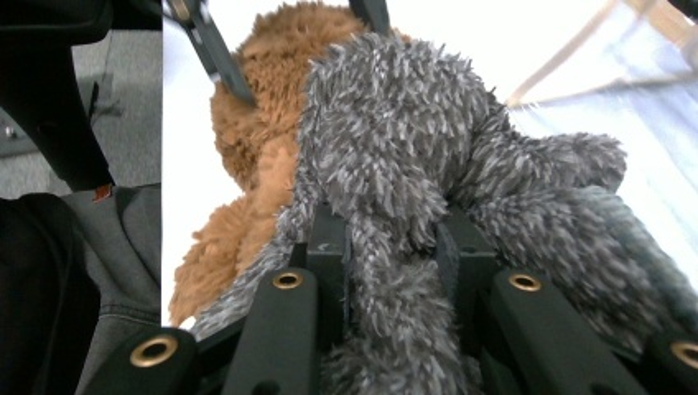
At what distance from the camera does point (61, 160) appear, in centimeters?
46.3 cm.
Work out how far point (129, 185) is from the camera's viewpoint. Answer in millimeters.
Estimated at 1079 mm.
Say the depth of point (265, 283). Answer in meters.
Depth: 0.069 m.
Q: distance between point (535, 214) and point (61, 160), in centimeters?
About 56.6 cm.
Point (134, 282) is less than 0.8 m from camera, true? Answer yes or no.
yes
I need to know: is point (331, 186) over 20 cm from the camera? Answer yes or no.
no
